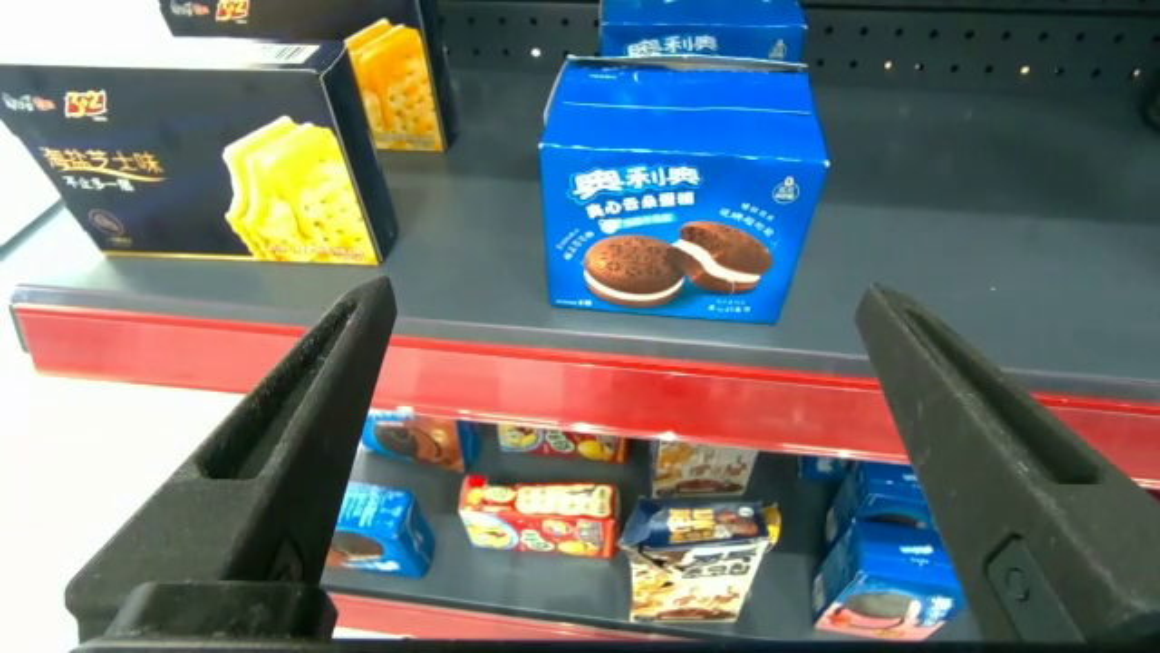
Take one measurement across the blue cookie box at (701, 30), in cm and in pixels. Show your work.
Real span ≈ 9.2 cm
Edges: (600, 30), (805, 30)
Span in pixels = 805 − 600 = 205 px
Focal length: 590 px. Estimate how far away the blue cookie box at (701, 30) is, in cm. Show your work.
Distance from the camera = focal length × real span / span in pixels = 590 × 9.2 / 205 = 26.5 cm
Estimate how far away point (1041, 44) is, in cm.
38.0
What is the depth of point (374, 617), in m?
0.564
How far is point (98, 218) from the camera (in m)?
0.280
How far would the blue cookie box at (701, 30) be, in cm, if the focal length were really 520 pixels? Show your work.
Distance from the camera = focal length × real span / span in pixels = 520 × 9.2 / 205 = 23.3 cm
